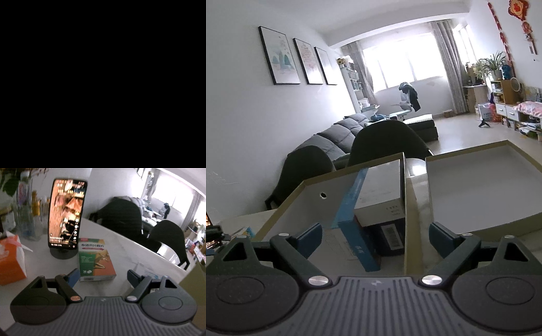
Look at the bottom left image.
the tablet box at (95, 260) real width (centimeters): 8.4
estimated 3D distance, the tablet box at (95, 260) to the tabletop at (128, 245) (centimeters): 18.3
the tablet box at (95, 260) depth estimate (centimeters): 24.2
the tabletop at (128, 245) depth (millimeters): 374
